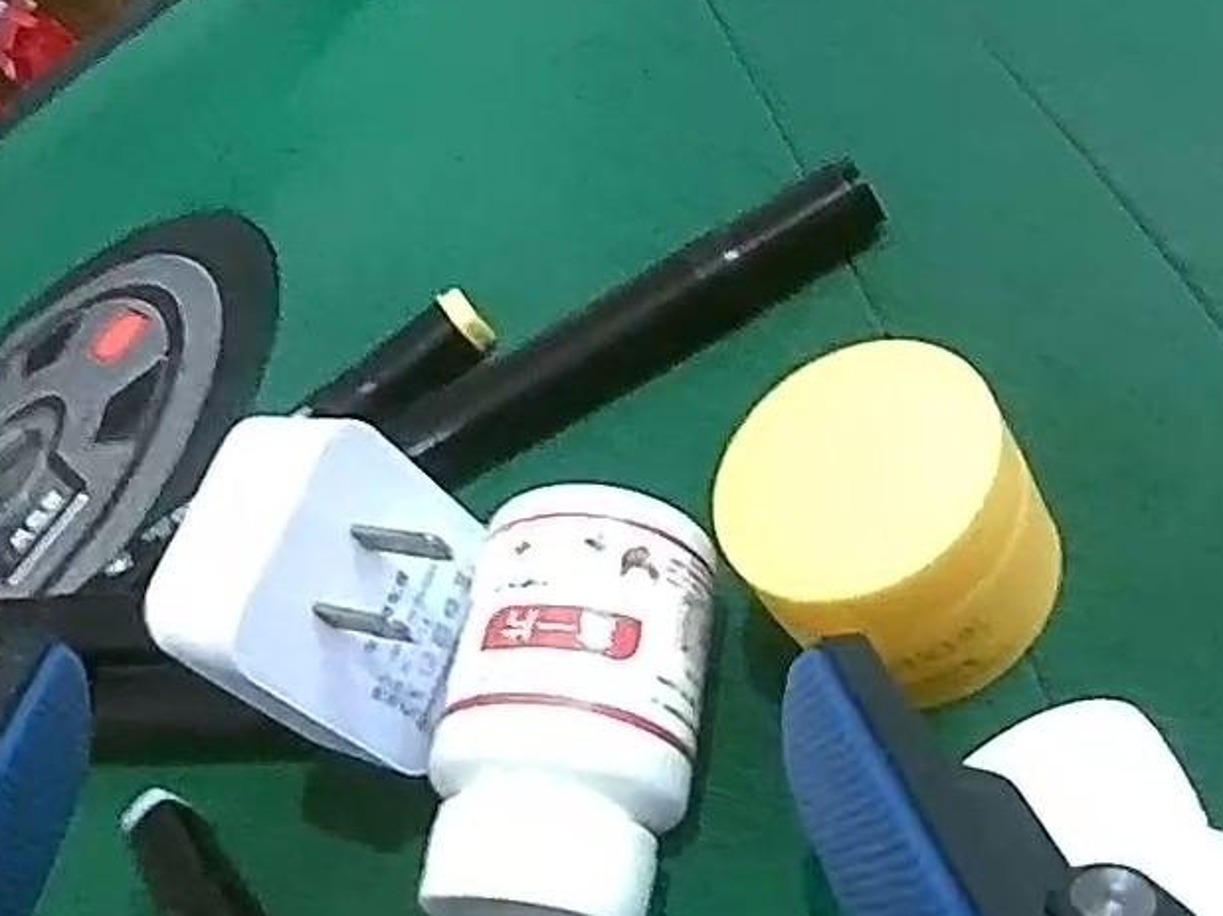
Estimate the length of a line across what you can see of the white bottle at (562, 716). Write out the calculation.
True span ~ 3.4 cm
Edge pixels: (441, 701), (697, 733)
Span in the image = sqrt((697 - 441)**2 + (733 - 701)**2) = 258 px
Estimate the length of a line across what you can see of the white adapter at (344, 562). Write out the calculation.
True span ~ 4.2 cm
Edge pixels: (267, 714), (401, 453)
Span in the image = sqrt((401 - 267)**2 + (714 - 453)**2) = 293 px
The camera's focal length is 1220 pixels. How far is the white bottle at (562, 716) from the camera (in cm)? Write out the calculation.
Distance = focal length * true span / span in the image = 1220 * 3.4 / 258 = 16.1 cm
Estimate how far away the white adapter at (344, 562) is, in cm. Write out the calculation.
Distance = focal length * true span / span in the image = 1220 * 4.2 / 293 = 17.5 cm
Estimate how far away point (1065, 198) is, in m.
0.193
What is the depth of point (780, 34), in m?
0.284
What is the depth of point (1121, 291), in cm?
17.3
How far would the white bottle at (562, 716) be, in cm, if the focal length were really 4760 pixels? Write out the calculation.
Distance = focal length * true span / span in the image = 4760 * 3.4 / 258 = 62.7 cm
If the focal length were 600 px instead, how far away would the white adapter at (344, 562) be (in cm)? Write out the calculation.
Distance = focal length * true span / span in the image = 600 * 4.2 / 293 = 8.6 cm
